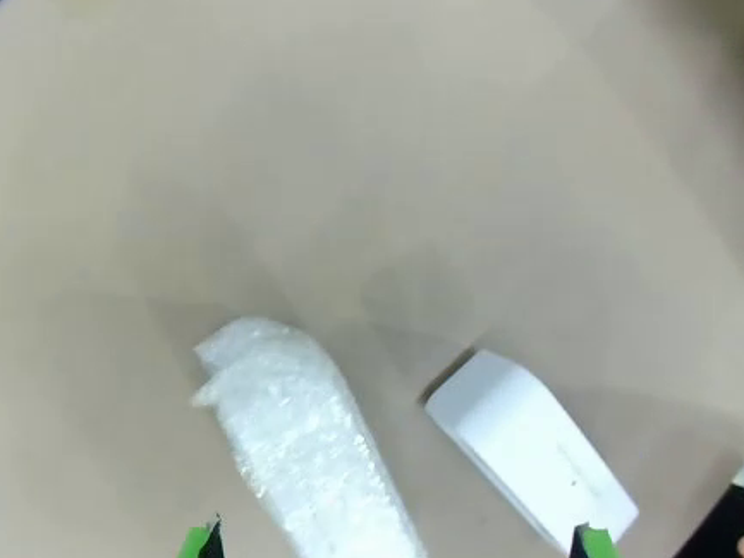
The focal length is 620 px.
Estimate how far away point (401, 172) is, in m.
0.324
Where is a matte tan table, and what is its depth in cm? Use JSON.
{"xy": [73, 282], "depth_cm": 29.4}
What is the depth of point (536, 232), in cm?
35.2
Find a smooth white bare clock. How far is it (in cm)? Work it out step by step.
Location: (530, 447)
Edges: (497, 487), (571, 418)
Span in pixels = √((571 - 497)² + (487 - 418)²) = 101 px
True span ≈ 5.2 cm
Depth = focal length · true span / span in pixels = 620 · 5.2 / 101 = 31.9 cm
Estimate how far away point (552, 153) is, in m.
0.343
